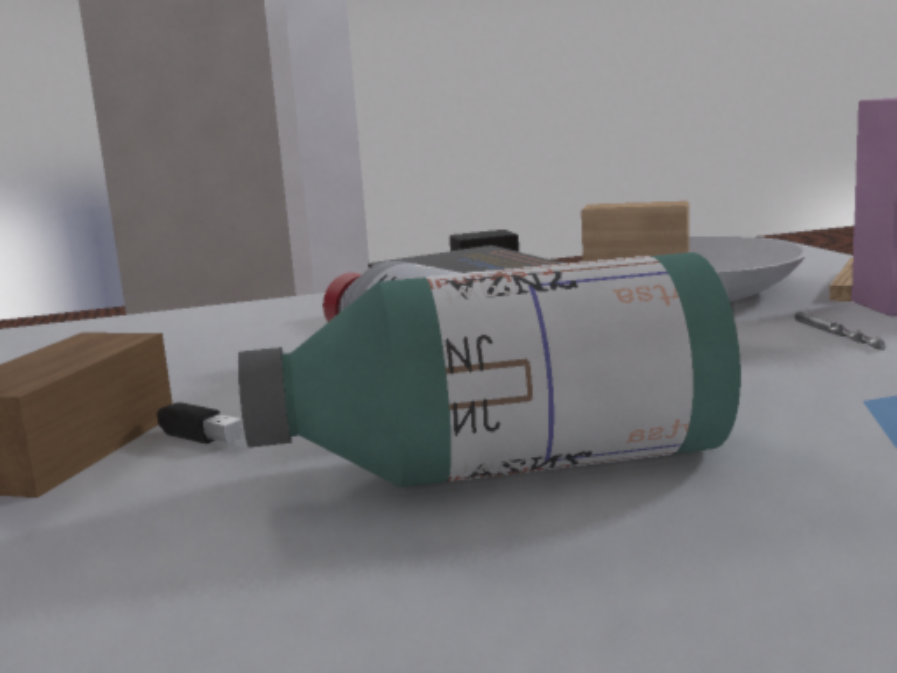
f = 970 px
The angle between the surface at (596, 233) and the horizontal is 90 degrees.
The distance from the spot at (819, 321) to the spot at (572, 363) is 22.5 cm.
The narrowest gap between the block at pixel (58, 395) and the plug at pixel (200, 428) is 0.7 cm.
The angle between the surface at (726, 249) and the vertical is 42 degrees.
